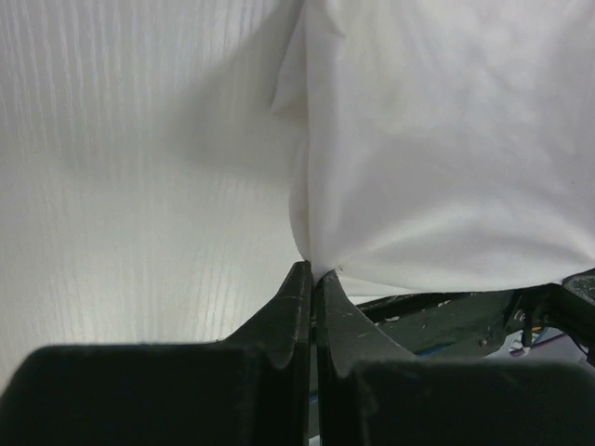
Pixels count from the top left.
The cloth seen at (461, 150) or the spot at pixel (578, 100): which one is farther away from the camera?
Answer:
The spot at pixel (578, 100).
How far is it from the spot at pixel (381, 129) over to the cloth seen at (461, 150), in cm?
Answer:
5.8 centimeters.
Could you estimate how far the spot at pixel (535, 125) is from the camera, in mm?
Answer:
277 millimeters.
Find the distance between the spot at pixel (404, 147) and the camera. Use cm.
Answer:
21.6 centimeters.
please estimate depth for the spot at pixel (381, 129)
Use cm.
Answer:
21.2 centimeters.
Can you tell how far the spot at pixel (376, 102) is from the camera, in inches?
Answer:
8.1 inches.
